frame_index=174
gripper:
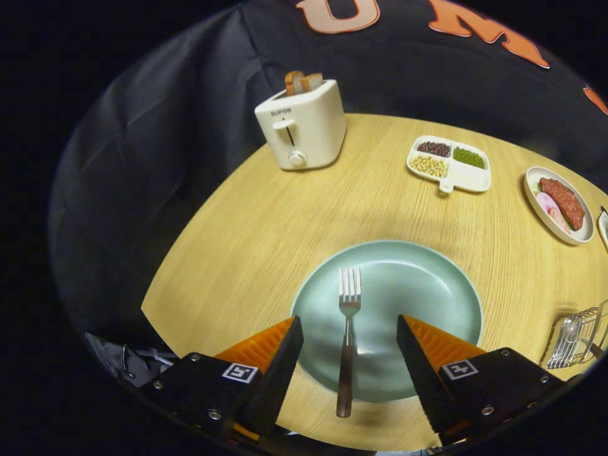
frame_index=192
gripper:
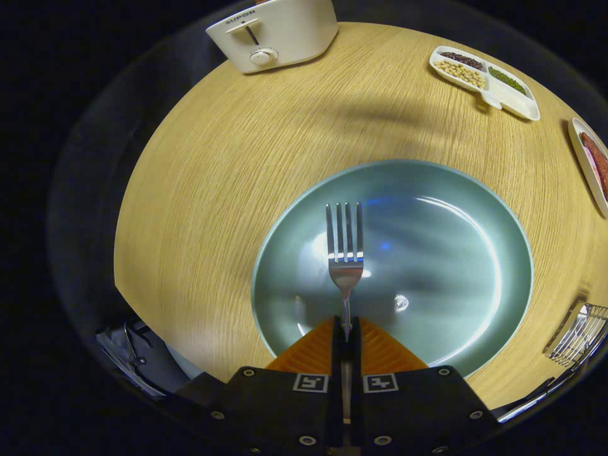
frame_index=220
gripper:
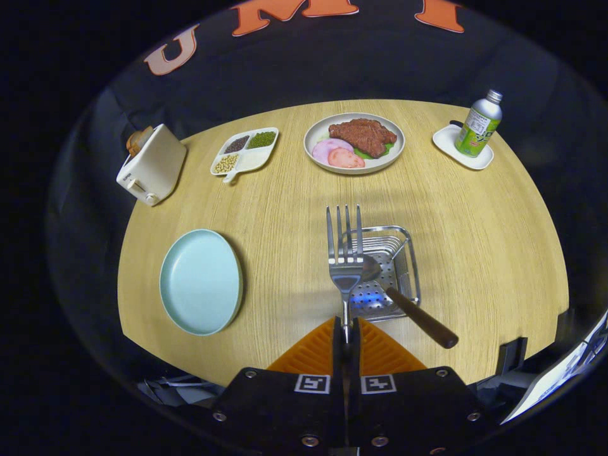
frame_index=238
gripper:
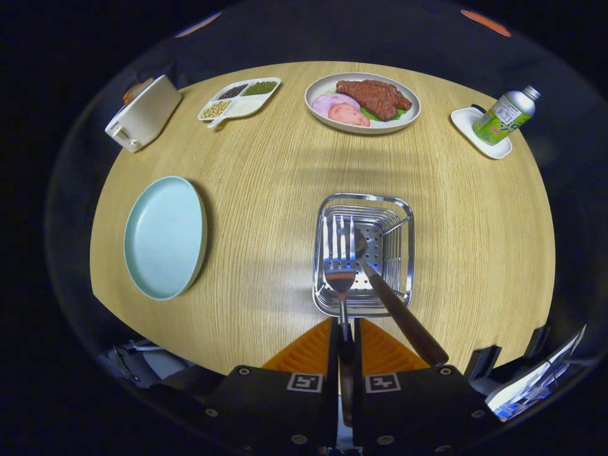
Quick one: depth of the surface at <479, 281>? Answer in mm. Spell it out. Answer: two hundred four millimetres
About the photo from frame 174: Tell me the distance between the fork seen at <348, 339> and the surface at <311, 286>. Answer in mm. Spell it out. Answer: eighty millimetres
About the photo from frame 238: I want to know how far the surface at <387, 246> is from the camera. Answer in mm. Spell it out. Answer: two hundred thirty-eight millimetres
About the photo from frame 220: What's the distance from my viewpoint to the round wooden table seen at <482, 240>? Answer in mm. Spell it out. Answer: two hundred forty millimetres
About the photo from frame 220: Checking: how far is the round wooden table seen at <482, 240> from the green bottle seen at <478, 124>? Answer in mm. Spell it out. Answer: two hundred fifty-four millimetres
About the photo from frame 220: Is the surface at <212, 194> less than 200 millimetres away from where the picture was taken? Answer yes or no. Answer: no
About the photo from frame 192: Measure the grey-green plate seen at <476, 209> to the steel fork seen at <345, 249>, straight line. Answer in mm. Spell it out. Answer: one hundred four millimetres
